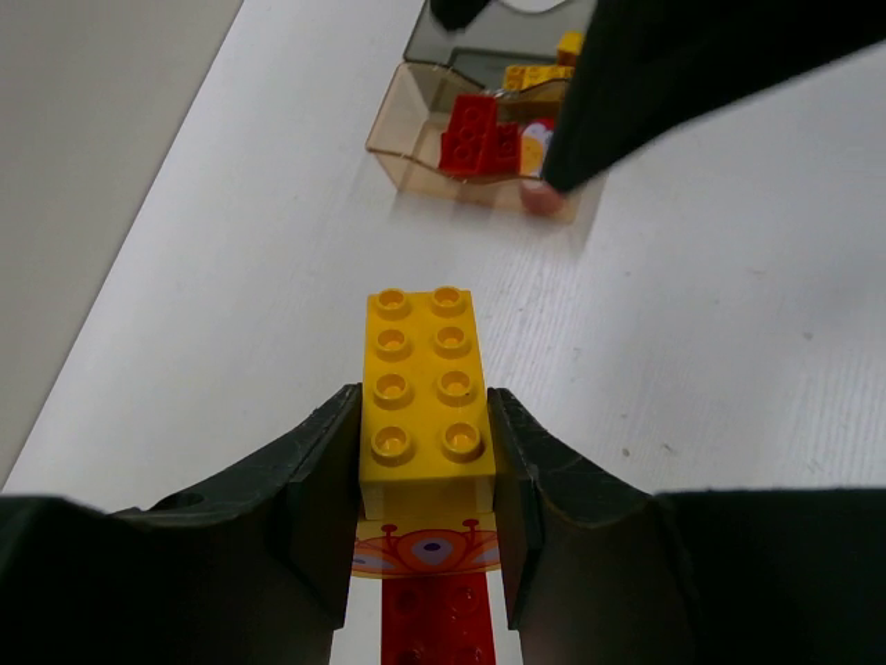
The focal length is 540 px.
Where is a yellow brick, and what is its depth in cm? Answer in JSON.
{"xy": [425, 437], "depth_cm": 12.9}
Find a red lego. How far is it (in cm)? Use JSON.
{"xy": [435, 617], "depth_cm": 14.6}
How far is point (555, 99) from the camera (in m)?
0.408
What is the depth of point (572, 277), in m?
0.404
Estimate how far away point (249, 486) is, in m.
0.082
